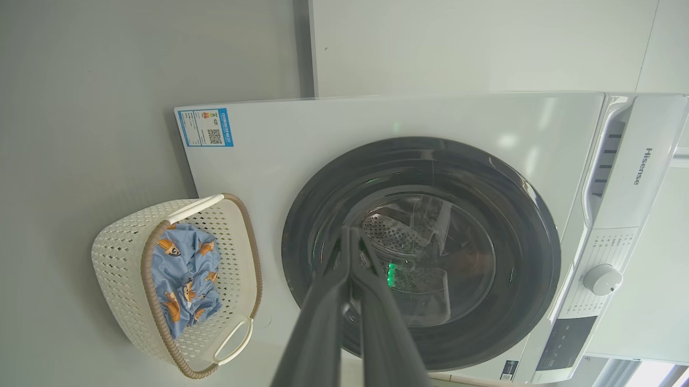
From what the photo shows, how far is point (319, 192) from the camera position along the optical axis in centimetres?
44.6

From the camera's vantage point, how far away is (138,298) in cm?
35.0

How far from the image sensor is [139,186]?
0.449 meters

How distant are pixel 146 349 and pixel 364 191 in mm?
437

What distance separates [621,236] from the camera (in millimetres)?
409

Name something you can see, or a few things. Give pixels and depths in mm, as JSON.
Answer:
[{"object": "control dial", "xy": [602, 279], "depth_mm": 427}, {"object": "cream perforated basket", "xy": [115, 269], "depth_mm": 350}, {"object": "blue clothes", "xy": [185, 269], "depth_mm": 453}, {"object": "white washing machine", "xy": [430, 115], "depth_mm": 385}]

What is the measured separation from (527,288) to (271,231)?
474mm

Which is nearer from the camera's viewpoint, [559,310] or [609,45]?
[559,310]

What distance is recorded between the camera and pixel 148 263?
32.4cm

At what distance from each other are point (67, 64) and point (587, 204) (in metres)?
0.782

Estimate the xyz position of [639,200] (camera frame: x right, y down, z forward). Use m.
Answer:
(0.458, -0.010, 0.385)

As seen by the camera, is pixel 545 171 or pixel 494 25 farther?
pixel 494 25

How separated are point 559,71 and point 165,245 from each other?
1134mm

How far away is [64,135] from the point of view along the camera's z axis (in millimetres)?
339

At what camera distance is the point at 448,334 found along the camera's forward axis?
0.517 m

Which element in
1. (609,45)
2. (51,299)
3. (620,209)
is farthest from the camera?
(609,45)

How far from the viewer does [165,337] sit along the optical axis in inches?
14.15

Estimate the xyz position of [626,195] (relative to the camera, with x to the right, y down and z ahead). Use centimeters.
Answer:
(43.4, -1.7, 38.4)
